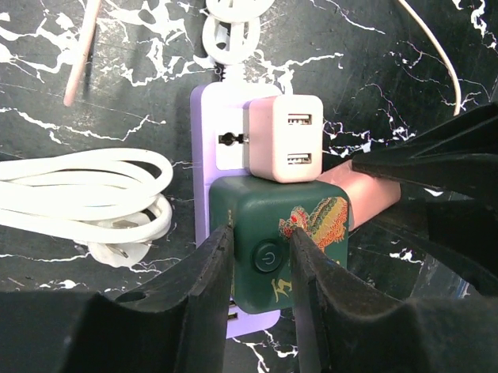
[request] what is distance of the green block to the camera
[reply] About 141 mm.
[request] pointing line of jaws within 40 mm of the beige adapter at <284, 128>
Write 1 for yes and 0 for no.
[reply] 1
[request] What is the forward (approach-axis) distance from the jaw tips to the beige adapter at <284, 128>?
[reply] Roughly 38 mm.
